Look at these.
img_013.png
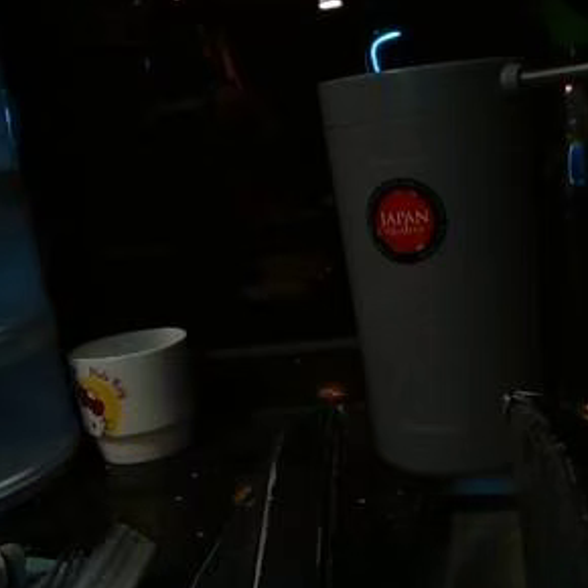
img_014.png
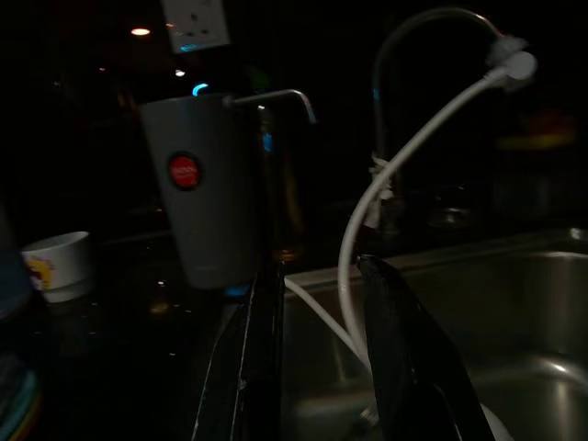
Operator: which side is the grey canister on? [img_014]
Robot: Left
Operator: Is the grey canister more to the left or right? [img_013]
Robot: Right
